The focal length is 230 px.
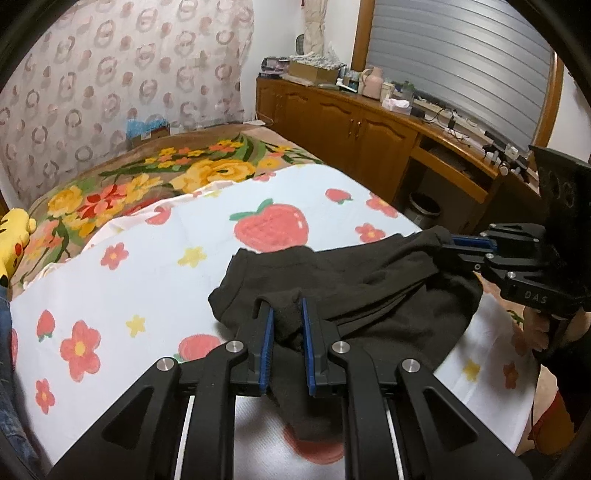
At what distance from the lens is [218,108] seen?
1534mm

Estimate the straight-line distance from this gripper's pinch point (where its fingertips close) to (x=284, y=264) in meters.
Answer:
0.048

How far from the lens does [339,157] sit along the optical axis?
4.462 feet

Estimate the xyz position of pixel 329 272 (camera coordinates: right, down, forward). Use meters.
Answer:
(0.031, 0.018, 0.176)

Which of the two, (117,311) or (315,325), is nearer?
(315,325)

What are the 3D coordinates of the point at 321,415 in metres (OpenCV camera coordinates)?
(0.016, 0.081, 0.090)

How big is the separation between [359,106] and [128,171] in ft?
4.020

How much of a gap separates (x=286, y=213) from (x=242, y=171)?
635 millimetres

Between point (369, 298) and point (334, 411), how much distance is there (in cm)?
7.4

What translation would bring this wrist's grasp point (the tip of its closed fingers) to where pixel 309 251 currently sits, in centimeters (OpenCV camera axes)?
(1.6, -3.3, 5.3)

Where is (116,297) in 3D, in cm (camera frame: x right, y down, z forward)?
(-14.8, 4.1, 15.1)

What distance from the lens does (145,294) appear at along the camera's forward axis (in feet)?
0.522

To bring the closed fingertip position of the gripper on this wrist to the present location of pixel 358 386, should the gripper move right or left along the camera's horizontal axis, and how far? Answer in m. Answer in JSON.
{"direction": "right", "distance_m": 0.021}

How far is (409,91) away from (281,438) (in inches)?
63.67

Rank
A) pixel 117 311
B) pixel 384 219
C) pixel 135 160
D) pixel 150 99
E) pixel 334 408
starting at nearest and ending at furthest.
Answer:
pixel 334 408
pixel 117 311
pixel 384 219
pixel 135 160
pixel 150 99

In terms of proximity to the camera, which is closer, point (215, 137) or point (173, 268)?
point (173, 268)

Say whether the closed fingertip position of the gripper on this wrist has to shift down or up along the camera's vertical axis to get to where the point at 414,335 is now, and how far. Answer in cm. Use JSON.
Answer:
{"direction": "down", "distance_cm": 2.3}

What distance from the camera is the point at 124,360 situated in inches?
4.71

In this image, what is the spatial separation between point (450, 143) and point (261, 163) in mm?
894

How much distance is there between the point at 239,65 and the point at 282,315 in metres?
1.991

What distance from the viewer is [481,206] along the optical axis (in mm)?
577

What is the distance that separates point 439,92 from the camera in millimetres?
945

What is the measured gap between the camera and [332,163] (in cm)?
142.9

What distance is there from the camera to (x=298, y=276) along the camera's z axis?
16.6 centimetres

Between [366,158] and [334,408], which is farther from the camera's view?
[366,158]

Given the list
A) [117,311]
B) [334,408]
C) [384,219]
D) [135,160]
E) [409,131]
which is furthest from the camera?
[409,131]

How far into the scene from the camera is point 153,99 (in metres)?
1.185
